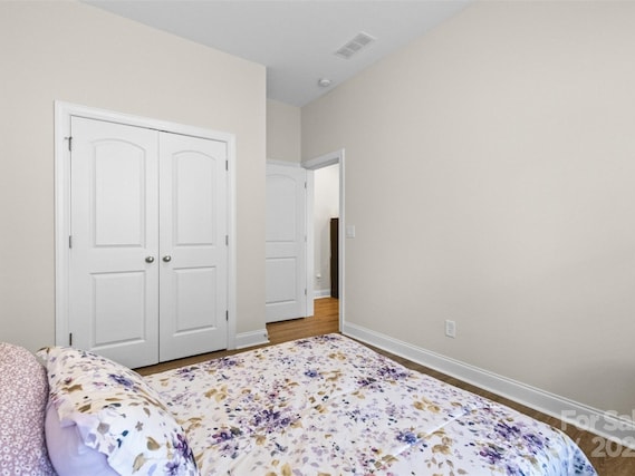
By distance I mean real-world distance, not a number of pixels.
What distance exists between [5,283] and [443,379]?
3248 millimetres

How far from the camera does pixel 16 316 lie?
2.24 m

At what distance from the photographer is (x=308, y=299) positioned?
4.45 metres

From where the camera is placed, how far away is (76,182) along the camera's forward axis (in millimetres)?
2449

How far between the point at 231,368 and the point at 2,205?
81.2 inches

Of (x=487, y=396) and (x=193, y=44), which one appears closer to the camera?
(x=487, y=396)

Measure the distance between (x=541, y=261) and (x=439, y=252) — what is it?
76 cm

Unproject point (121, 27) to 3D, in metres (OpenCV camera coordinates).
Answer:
(-1.59, -1.71, 2.60)

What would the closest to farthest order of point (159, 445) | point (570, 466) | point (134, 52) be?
point (159, 445) → point (570, 466) → point (134, 52)

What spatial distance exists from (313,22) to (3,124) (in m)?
2.36

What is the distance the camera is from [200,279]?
301 centimetres

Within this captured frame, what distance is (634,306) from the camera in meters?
1.71

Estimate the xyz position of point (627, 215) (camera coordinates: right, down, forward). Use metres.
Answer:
(1.68, -0.12, 1.73)

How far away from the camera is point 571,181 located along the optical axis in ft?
6.35

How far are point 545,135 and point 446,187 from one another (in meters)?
0.75

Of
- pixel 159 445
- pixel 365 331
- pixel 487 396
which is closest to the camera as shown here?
pixel 159 445

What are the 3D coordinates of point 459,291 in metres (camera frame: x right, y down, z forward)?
(1.12, 0.42, 2.54)

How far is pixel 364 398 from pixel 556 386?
1583 millimetres

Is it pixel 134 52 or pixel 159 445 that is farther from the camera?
pixel 134 52

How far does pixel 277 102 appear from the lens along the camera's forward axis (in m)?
4.14

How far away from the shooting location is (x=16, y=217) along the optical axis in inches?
88.0

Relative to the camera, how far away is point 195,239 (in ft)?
9.76
